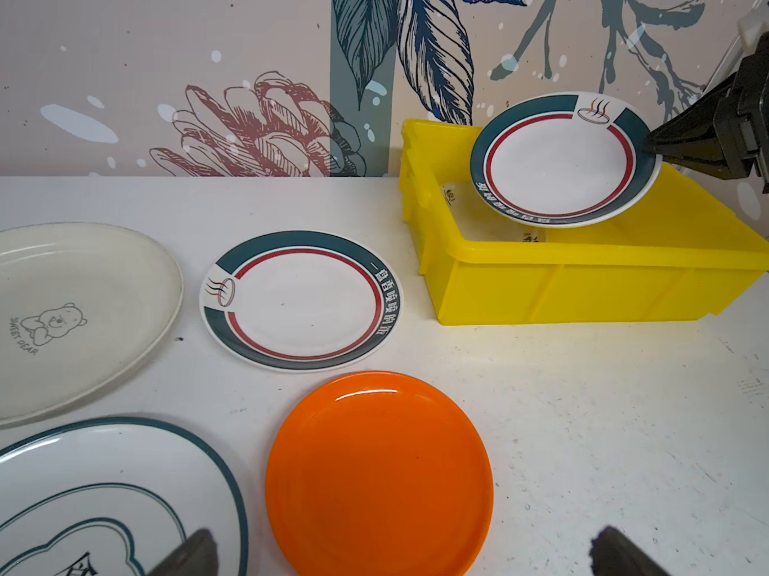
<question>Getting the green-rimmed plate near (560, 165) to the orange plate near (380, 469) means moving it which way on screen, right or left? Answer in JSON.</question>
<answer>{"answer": "left"}</answer>
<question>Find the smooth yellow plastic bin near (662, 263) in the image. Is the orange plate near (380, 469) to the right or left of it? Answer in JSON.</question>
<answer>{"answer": "left"}</answer>
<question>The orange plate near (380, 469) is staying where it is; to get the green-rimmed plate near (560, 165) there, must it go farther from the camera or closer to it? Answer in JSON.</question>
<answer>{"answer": "closer"}</answer>
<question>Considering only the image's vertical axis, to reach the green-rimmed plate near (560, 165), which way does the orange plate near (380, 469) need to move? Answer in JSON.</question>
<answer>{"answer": "up"}</answer>
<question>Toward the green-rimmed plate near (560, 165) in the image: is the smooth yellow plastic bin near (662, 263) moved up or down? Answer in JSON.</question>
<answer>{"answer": "up"}</answer>
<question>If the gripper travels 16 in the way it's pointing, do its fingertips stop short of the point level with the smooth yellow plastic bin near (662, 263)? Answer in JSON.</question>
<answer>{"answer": false}</answer>
